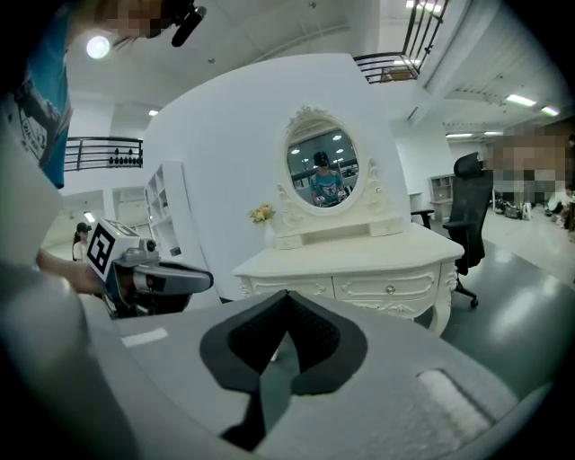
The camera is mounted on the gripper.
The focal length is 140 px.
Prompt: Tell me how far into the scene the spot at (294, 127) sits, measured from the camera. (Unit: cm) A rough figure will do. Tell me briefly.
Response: From where the picture was taken, the spot at (294, 127) is about 76 centimetres away.

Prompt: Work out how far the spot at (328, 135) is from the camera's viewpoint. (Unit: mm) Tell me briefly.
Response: In camera coordinates, the spot at (328, 135) has a depth of 722 millimetres.

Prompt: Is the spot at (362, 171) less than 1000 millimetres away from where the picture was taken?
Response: Yes.

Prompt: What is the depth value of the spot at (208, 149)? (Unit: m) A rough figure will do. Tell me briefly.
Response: The spot at (208, 149) is at a depth of 1.10 metres.

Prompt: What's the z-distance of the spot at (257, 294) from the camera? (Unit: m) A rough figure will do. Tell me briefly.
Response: From the viewpoint of this photo, the spot at (257, 294) is 0.60 metres away.

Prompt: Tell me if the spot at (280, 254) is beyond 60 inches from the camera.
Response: No.

